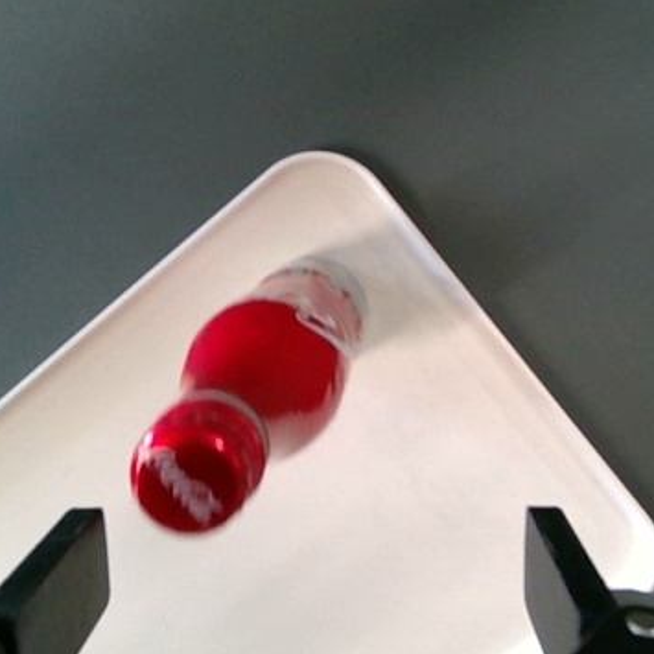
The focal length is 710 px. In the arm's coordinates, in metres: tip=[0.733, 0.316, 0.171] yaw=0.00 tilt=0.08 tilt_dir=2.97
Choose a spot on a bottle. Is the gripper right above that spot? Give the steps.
Bottle: at (264, 369)
Going straight down, the gripper lands at: (362, 347)
Offset right in the picture ≈ -0.021 m
Offset up in the picture ≈ 0.020 m (as if seen from straight overhead; perspective puts the point's pixel below the landing spot)
Picture right, in the arm's axes = (cos(yaw), sin(yaw)) = (cos(0.00), sin(0.00)) = (1.000, 0.000)
Picture up, in the arm's axes = (-sin(yaw), cos(yaw)) = (0.000, 1.000)
Move = offset right × picture right + offset up × picture up = -0.021 × (1.000, 0.000) + 0.020 × (0.000, 1.000) = (-0.021, 0.020) m
New position = tip + move = (0.733, 0.316) + (-0.021, 0.020) = (0.712, 0.336) m
Distance to move = √((-0.021)² + 0.020²) = 0.029 m
Lined up (within 0.02 m)? 0.029 ≥ 0.02, so no
